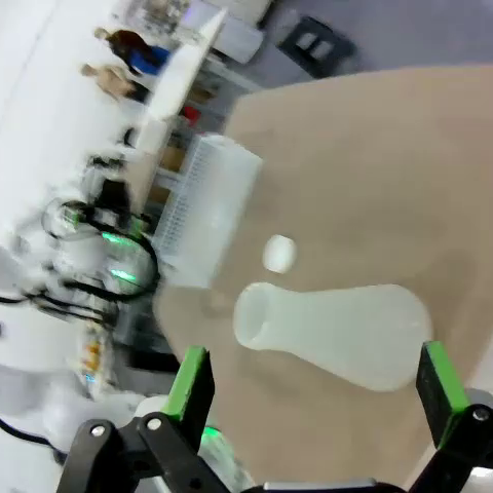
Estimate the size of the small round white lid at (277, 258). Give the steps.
Actual size ≈ 5.1 cm
Endpoints: (273, 271), (285, 237)
Size in the image = √((285 - 273)² + (271 - 237)²) = 36 px
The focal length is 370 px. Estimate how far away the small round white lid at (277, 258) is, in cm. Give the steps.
Depth = focal length × actual size / size in the image = 370 × 5.1 / 36 = 52.4 cm
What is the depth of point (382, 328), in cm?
28.9
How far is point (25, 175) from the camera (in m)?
2.949
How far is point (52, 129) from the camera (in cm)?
296.6
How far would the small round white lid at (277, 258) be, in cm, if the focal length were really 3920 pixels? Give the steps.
Depth = focal length × actual size / size in the image = 3920 × 5.1 / 36 = 555.3 cm
